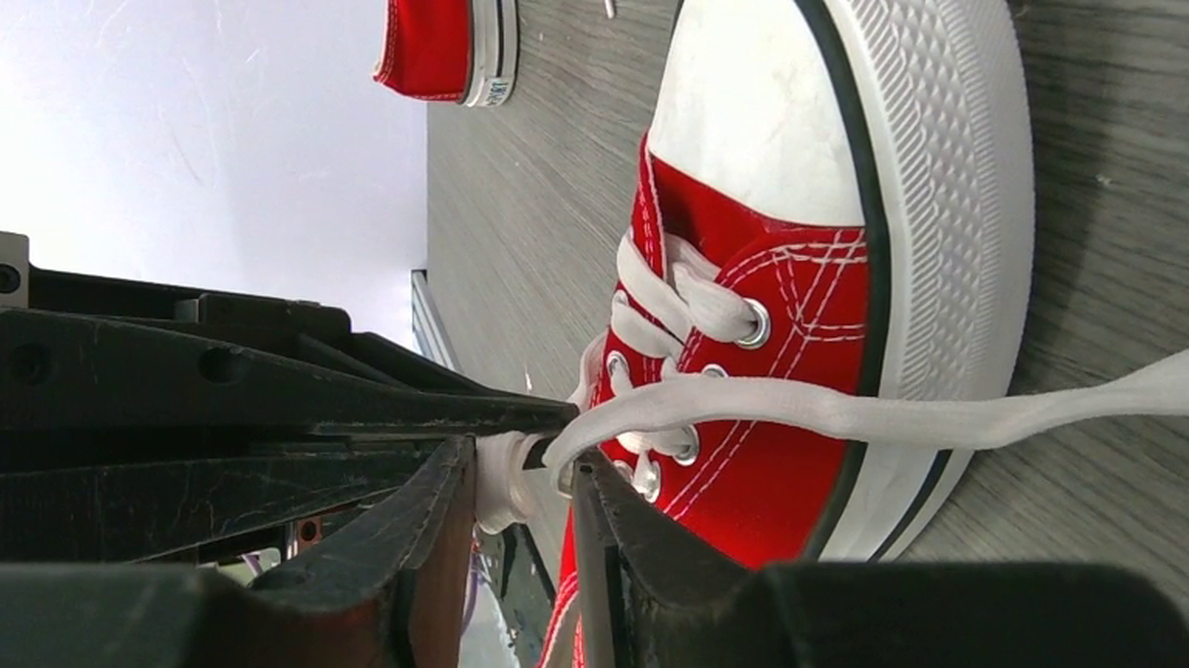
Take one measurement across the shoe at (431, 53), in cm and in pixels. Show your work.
Actual span: about 6.8 cm
Edge pixels: (383, 53), (516, 53)
Apparent span = 516 - 383 = 133 px
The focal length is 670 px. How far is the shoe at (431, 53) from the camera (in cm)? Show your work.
Depth = focal length * actual span / apparent span = 670 * 6.8 / 133 = 34.3 cm
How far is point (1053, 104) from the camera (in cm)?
11.0
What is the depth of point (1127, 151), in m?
0.101
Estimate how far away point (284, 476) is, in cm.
14.5
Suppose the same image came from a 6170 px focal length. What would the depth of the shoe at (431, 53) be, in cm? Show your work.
Depth = focal length * actual span / apparent span = 6170 * 6.8 / 133 = 315.5 cm
